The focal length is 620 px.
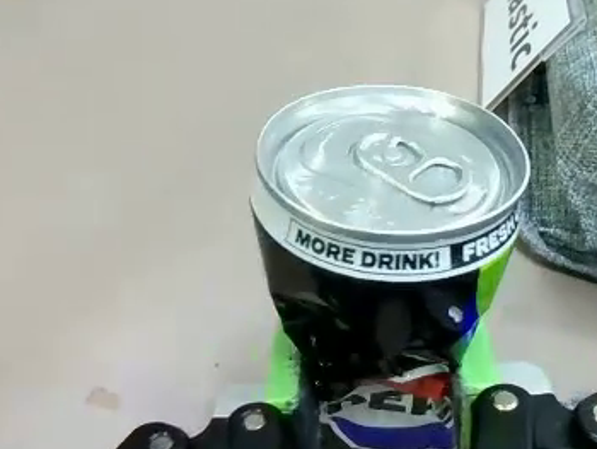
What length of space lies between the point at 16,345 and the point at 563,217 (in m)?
0.232

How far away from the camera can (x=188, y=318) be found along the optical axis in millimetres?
231

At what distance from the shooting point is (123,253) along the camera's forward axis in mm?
244

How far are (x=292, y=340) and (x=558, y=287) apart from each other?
0.574 feet

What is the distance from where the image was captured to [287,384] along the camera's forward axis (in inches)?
4.74

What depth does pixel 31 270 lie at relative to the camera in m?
0.234

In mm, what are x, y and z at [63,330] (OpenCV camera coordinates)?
(-89, 41, 221)

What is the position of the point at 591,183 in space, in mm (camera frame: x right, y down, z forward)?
(120, -16, 235)

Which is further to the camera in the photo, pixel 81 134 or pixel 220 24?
pixel 220 24

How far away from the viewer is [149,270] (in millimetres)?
241

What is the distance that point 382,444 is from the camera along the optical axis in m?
0.135

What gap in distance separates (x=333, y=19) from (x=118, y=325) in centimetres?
22.0

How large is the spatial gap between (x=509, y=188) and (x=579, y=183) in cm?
15.3

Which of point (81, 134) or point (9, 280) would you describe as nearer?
point (9, 280)

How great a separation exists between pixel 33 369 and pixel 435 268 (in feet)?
0.555

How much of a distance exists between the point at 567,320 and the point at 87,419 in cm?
19.7

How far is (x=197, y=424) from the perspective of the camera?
0.208 m

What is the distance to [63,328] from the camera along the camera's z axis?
0.222 metres

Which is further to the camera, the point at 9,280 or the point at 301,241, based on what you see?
the point at 9,280

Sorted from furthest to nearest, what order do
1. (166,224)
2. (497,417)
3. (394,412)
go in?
(166,224), (394,412), (497,417)

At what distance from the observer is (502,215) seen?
0.105 metres

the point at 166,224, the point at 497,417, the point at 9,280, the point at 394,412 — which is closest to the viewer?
the point at 497,417

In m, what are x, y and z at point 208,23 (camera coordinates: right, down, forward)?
(-0.053, -0.113, 0.336)
